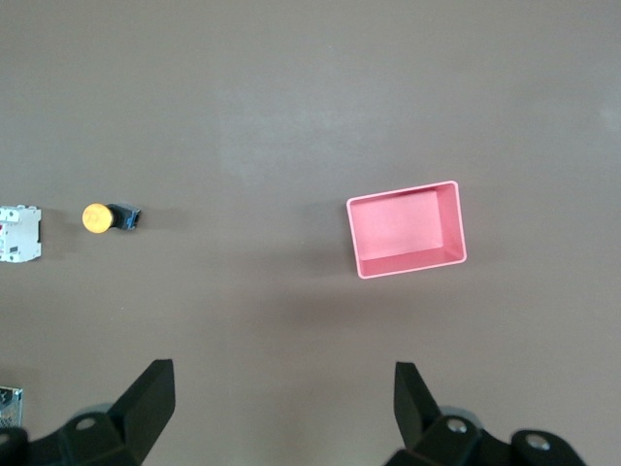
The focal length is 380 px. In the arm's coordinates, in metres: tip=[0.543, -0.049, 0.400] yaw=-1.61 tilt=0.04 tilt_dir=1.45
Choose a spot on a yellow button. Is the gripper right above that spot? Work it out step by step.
Yellow button: pixel (98, 217)
Spot straight below the gripper: (314, 244)
Gap right in the image ≈ -0.282 m
Gap up in the image ≈ 0.048 m
Image right, in the arm's axes = (cos(yaw), sin(yaw)) = (cos(-1.61), sin(-1.61)) = (-0.039, -0.999)
Image up, in the arm's axes = (-sin(yaw), cos(yaw)) = (0.999, -0.039)
Move = gap right · image right + gap up · image up = -0.282 · (-0.039, -0.999) + 0.048 · (0.999, -0.039) = (0.059, 0.280) m
New position = tip + move = (0.543, -0.049) + (0.059, 0.280) = (0.602, 0.231) m
Length of the move = √(0.059² + 0.280²) = 0.286 m
Lined up (within 0.02 m)? 0.286 ≥ 0.02, so no
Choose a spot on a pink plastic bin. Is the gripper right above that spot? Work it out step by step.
Pink plastic bin: pixel (406, 230)
Spot straight below the gripper: (314, 244)
Gap right in the image ≈ 0.135 m
Gap up in the image ≈ 0.020 m
Image right, in the arm's axes = (cos(yaw), sin(yaw)) = (cos(-1.61), sin(-1.61)) = (-0.039, -0.999)
Image up, in the arm's axes = (-sin(yaw), cos(yaw)) = (0.999, -0.039)
Move = gap right · image right + gap up · image up = 0.135 · (-0.039, -0.999) + 0.020 · (0.999, -0.039) = (0.015, -0.136) m
New position = tip + move = (0.543, -0.049) + (0.015, -0.136) = (0.558, -0.185) m
Length of the move = √(0.015² + (-0.136)²) = 0.137 m
Lined up (within 0.02 m)? 0.137 ≥ 0.02, so no
